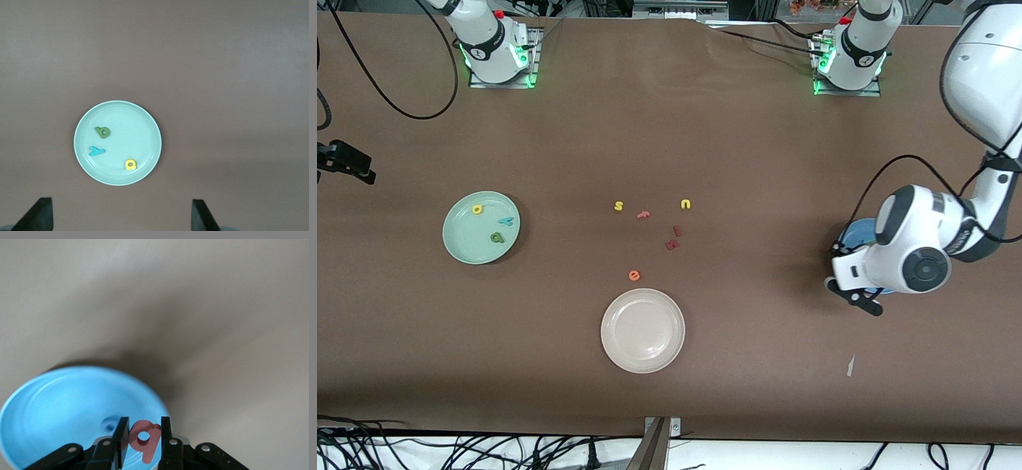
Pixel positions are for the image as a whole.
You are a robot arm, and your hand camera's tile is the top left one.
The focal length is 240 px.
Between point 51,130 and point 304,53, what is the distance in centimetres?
60.5

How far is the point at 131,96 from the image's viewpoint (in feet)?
1.784

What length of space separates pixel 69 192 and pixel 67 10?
1.404ft

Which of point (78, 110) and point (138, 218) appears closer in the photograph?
point (78, 110)

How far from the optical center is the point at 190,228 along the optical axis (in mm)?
588

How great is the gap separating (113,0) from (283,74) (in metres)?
0.416

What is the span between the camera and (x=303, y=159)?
0.579m

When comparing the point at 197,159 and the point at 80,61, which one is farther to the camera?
the point at 197,159

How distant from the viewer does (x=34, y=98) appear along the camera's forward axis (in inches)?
21.03

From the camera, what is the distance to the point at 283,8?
21.07 inches

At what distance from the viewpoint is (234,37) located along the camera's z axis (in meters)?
0.538

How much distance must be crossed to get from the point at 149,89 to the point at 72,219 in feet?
1.233

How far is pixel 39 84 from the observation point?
0.531m

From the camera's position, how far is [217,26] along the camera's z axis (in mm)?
533

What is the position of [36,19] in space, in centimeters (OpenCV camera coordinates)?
(-26.4, -21.7, 51.3)

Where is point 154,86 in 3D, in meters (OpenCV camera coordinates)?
(-0.001, -0.067, 0.543)
